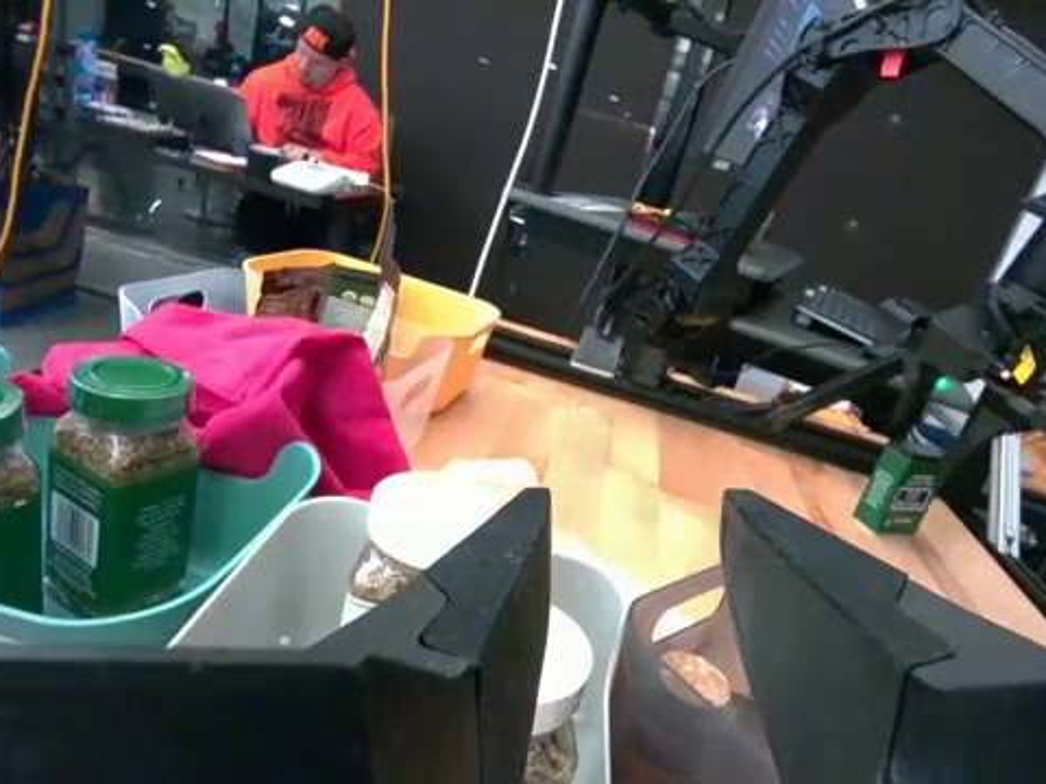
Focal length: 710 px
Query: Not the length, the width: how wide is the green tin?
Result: That'd be about 2.3 inches.
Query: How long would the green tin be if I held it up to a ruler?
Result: Around 3.6 inches, longest side.
